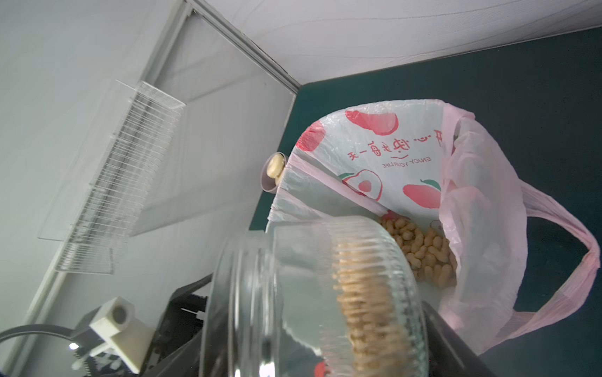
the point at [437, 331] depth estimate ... 2.8 inches
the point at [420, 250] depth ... 12.9 inches
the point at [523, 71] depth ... 14.4 inches
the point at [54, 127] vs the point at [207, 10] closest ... The point at [54, 127]
